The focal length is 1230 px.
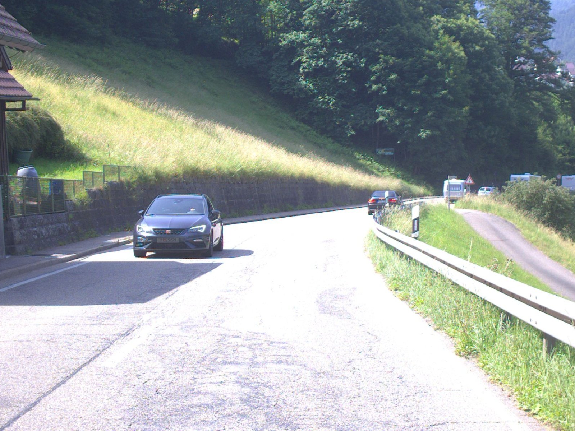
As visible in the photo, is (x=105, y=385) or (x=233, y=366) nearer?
(x=105, y=385)

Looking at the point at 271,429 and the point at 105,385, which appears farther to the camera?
the point at 105,385

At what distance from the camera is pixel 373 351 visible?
1194 centimetres

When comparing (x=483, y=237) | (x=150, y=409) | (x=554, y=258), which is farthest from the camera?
(x=554, y=258)

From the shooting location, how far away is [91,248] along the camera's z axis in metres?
30.7

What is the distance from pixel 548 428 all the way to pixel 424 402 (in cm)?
115

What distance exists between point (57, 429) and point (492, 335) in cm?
497

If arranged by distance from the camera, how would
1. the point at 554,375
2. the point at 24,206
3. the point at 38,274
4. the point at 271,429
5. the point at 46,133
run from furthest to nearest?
the point at 46,133 > the point at 24,206 > the point at 38,274 > the point at 554,375 > the point at 271,429

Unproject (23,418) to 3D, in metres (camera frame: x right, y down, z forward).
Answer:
(-1.75, 1.34, 8.19)

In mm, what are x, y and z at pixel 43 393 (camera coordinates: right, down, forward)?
(-1819, 1317, 9182)

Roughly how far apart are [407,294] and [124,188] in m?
26.1

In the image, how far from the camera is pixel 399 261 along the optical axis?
23339mm

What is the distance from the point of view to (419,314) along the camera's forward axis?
1570 centimetres

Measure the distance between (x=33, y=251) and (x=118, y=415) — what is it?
19.2 meters

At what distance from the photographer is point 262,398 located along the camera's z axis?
907 cm

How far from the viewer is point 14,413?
832 centimetres

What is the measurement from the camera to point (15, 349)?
1171 centimetres

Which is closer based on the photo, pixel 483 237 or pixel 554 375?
pixel 554 375

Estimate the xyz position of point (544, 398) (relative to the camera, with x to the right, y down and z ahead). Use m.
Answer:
(1.81, 1.28, 8.68)

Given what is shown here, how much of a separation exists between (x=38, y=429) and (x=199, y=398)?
1525 millimetres

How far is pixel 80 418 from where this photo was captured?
822 centimetres

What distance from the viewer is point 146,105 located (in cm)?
7239

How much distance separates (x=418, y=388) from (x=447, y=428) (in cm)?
159
